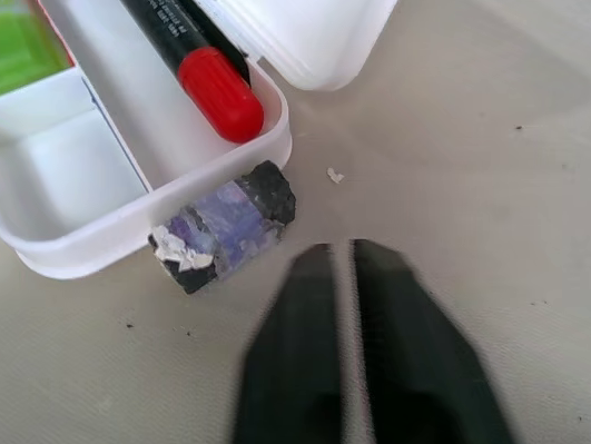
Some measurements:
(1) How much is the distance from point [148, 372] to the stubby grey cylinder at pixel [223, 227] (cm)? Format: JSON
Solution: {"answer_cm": 3.9}
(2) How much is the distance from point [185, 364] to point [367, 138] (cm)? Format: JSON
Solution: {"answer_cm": 8.6}
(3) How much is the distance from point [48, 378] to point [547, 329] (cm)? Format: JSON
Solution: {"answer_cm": 12.4}
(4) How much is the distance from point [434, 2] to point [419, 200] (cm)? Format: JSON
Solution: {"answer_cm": 9.9}
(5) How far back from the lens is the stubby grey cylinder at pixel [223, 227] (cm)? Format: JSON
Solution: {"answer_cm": 10.7}
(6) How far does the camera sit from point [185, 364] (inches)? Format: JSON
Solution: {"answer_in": 4.2}
